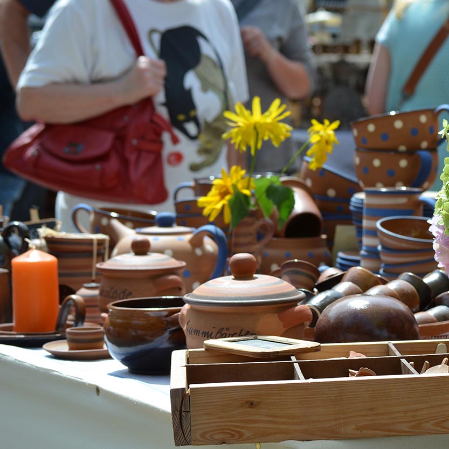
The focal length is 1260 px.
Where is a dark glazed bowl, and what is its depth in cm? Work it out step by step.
Position in the image: (366, 321)
Edge pixels: (317, 322), (414, 319)
Apparent span = √((414 − 317)² + (322 − 319)²) = 97 px
Actual span ≈ 12.3 cm
Distance from the camera = focal length × actual span ÷ apparent span = 1260 × 12.3 ÷ 97 = 159.8 cm
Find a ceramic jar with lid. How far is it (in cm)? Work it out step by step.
Position in the image: (243, 306)
Edge pixels: (181, 312), (306, 306)
Apparent span = √((306 − 181)² + (312 − 306)²) = 125 px
Actual span ≈ 15.5 cm
Distance from the camera = focal length × actual span ÷ apparent span = 1260 × 15.5 ÷ 125 = 156.2 cm
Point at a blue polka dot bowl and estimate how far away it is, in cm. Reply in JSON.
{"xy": [400, 130], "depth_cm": 216.5}
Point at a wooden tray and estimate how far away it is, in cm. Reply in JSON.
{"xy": [355, 402], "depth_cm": 134.3}
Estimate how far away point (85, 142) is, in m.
2.543
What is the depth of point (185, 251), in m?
1.972
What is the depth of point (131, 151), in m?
2.560
